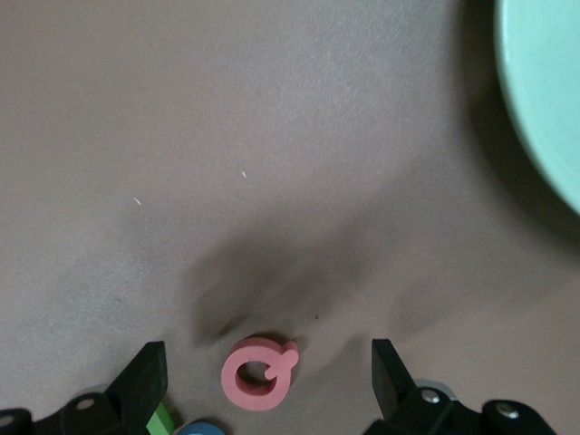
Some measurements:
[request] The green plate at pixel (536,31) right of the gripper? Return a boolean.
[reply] true
